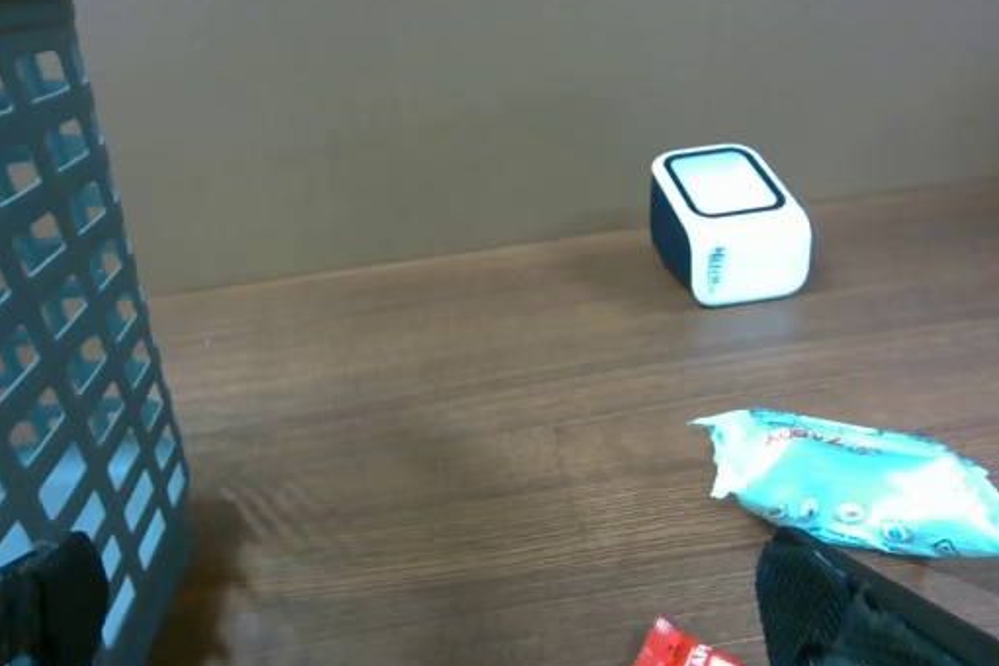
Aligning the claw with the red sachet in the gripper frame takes 9.2 cm right and 14.8 cm down.
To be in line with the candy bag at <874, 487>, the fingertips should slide 19.2 cm right.
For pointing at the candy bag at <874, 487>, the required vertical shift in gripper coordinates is down.
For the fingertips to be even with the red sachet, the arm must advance 9.5 cm.
